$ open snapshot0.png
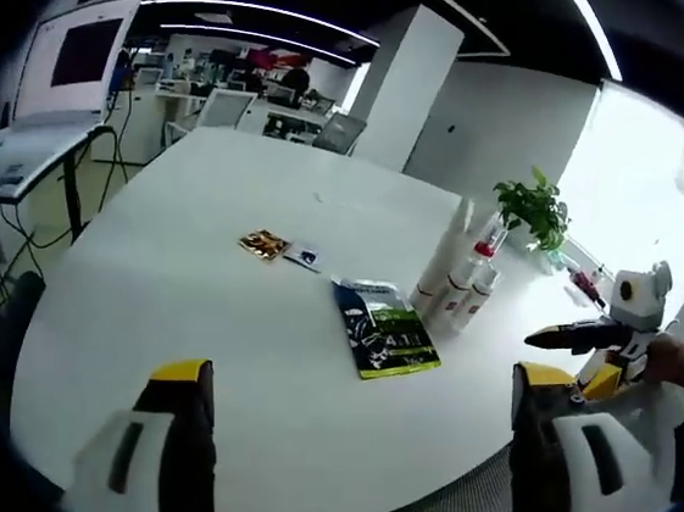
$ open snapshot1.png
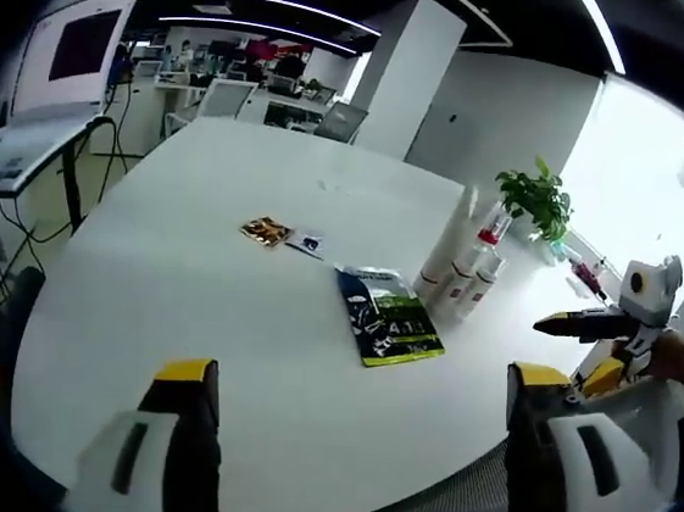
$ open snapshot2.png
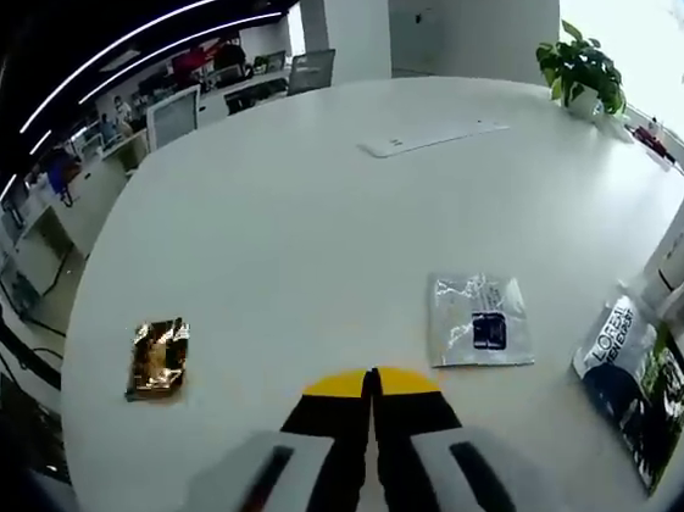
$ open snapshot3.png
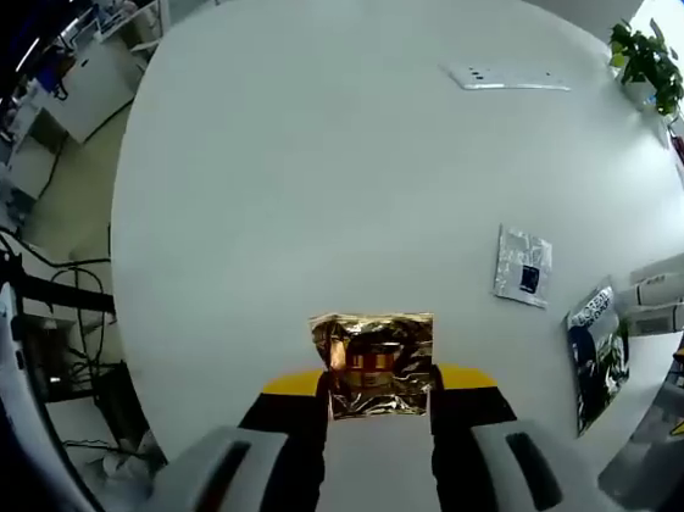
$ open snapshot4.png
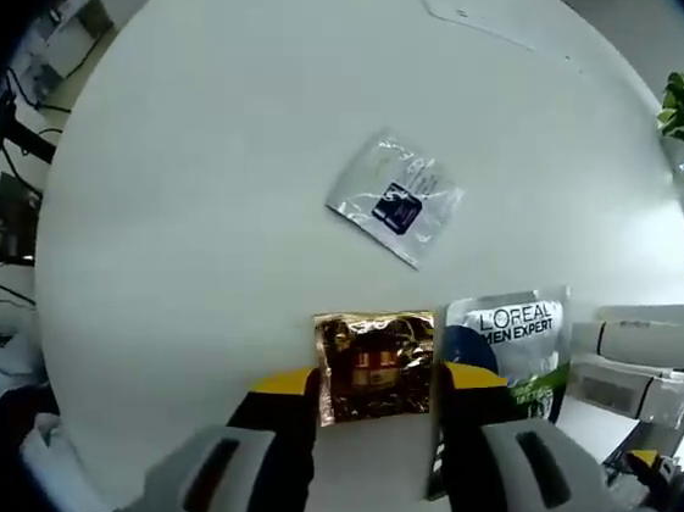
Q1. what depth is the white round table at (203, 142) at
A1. approximately 0.14 m

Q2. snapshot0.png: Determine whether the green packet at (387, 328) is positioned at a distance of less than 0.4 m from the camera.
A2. yes

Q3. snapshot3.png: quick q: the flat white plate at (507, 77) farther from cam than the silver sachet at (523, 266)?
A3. yes

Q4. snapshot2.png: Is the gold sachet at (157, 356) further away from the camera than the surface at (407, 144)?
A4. no

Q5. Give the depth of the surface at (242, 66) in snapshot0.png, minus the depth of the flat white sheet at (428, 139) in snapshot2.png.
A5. 3.13 m

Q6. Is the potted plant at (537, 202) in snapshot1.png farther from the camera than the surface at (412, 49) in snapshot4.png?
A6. yes

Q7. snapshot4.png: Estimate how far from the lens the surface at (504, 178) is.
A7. approximately 0.14 m

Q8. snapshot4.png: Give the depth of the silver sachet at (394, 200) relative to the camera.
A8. approximately 0.14 m

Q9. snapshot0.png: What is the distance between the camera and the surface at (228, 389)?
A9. approximately 0.19 m

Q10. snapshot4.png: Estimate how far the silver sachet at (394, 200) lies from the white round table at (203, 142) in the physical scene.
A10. approximately 0.13 m

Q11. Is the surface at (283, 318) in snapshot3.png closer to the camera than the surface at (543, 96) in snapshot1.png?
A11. yes

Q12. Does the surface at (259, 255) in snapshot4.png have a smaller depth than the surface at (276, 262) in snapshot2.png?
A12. yes

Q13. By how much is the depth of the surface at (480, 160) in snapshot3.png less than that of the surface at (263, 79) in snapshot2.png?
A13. 1.53 m

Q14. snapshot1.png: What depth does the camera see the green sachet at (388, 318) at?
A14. approximately 0.31 m

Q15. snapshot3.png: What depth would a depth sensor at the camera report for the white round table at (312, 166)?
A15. approximately 0.21 m

